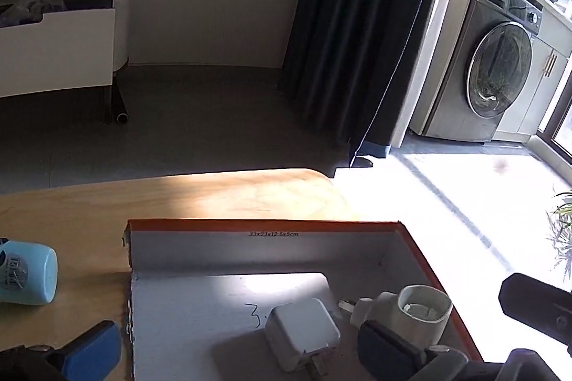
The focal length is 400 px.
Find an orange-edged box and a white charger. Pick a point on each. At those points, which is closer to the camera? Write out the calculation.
Orange-edged box: pixel (263, 228), depth ≈ 29.5 cm
White charger: pixel (301, 335), depth ≈ 24.2 cm
Depths: 24.2 < 29.5
Answer: white charger
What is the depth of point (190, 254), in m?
0.293
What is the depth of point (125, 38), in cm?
108.1
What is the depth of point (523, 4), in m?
1.168
